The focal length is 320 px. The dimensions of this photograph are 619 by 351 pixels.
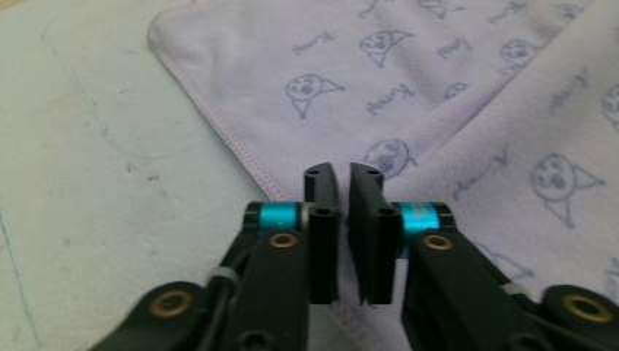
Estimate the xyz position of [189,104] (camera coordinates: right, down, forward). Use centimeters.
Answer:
(-6.4, -3.8, 16.8)

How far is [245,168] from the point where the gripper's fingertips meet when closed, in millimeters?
46

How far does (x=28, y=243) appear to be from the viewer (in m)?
0.13

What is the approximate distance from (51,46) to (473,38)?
26.1cm

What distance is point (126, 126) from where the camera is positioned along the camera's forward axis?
16.2 centimetres

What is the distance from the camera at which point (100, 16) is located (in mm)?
219

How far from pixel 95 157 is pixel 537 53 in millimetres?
224

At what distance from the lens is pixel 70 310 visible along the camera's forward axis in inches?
4.53

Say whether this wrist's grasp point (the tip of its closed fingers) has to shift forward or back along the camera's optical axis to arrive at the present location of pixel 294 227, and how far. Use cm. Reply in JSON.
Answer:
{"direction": "back", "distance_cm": 3.3}

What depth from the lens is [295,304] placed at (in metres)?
0.05

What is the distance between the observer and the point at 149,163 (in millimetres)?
149

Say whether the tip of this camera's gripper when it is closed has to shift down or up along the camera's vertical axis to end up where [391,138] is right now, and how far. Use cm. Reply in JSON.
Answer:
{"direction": "up", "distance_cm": 2.3}

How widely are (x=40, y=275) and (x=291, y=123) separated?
4.72 inches

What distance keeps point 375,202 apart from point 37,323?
0.419 feet

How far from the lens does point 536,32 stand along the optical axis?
175 mm

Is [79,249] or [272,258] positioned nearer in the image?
[272,258]

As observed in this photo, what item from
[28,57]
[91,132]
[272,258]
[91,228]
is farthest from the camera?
[28,57]

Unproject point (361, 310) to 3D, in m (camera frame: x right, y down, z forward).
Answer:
(0.014, 0.038, 0.089)

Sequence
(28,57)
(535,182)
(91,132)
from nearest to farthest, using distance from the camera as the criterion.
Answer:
(535,182)
(91,132)
(28,57)

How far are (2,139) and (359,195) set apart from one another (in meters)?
0.19

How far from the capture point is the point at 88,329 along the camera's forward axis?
11.1 cm

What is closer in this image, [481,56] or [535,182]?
[535,182]

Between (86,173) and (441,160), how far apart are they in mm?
156

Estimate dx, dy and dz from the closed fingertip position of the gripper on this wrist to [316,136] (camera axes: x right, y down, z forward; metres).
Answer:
(-0.007, -0.025, 0.033)

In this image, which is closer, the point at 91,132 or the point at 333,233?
the point at 333,233

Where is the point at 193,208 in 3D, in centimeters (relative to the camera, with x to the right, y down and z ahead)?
(-4.9, 1.4, 13.5)

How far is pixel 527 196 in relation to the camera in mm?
107
